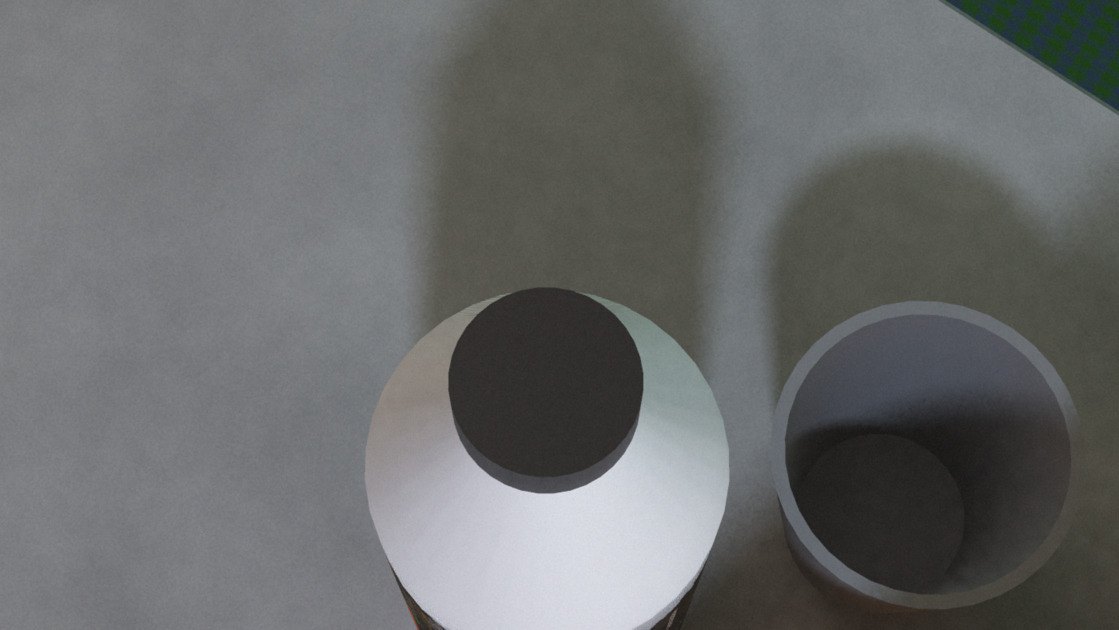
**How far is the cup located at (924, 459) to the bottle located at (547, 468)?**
22.6 cm.

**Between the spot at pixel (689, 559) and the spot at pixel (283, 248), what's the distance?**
20.2 cm.

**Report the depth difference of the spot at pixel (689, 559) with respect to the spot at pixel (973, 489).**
-14.0 cm.

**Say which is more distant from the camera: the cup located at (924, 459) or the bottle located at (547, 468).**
The cup.

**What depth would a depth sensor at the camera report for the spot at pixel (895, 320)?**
49.3 cm.

